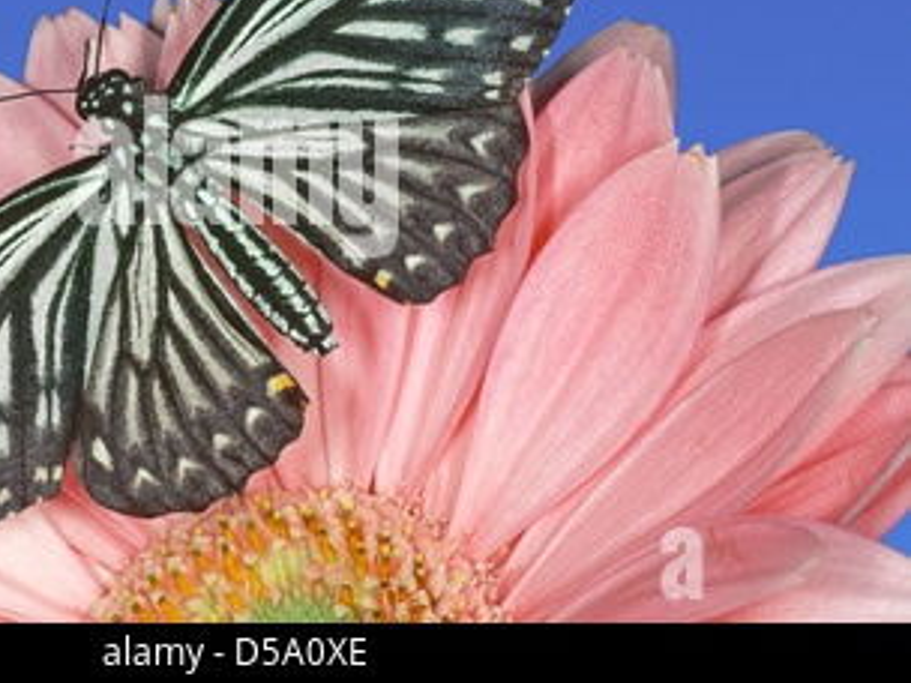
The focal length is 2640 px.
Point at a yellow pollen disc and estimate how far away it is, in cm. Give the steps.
Location: (307, 564)
Endpoints: (115, 576), (492, 564)
Size in the image = √((492 - 115)² + (576 - 564)²) = 377 px
Real size ≈ 3.2 cm
Distance = focal length × real size / size in the image = 2640 × 3.2 / 377 = 22.4 cm
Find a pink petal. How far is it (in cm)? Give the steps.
Location: (591, 340)
Endpoints: (477, 552), (696, 154)
Size in the image = √((696 - 477)² + (552 - 154)²) = 454 px
Real size ≈ 3.5 cm
Distance = focal length × real size / size in the image = 2640 × 3.5 / 454 = 20.4 cm
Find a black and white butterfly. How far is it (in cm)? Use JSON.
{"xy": [139, 280], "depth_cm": 20.4}
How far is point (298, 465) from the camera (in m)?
0.23
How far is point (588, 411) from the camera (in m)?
0.20
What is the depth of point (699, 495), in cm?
19.6
